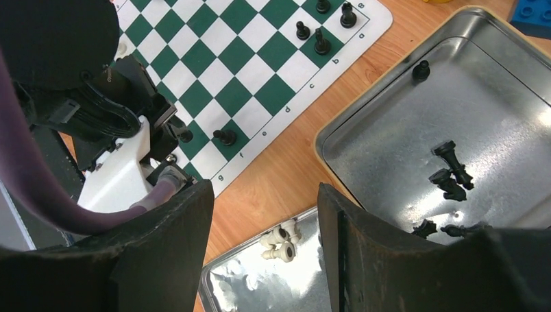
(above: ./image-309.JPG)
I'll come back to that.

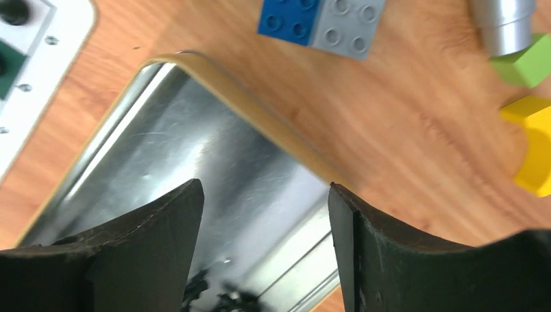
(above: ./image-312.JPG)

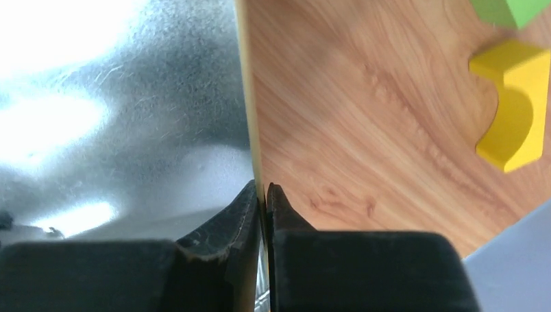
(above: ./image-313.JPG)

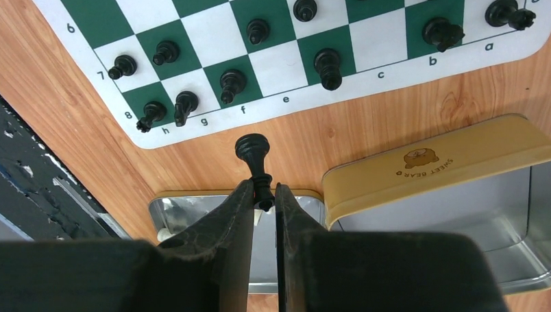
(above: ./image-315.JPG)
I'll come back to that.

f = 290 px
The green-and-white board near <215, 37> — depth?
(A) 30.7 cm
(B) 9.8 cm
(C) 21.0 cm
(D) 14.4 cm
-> C
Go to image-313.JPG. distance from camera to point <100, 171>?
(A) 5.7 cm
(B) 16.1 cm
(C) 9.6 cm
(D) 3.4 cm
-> B
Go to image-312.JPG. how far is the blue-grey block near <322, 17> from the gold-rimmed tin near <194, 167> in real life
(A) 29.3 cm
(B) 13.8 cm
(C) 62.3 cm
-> B
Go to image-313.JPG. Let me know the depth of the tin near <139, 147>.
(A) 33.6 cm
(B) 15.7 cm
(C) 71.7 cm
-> B
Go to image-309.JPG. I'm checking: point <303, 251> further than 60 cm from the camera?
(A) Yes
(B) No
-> B
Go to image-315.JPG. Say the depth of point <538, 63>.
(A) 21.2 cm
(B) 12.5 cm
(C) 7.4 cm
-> A
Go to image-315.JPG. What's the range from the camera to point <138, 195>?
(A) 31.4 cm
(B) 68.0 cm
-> A
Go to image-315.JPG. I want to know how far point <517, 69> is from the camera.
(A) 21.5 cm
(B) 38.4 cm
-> A
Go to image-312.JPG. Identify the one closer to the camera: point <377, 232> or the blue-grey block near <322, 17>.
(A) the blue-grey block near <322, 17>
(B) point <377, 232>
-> B
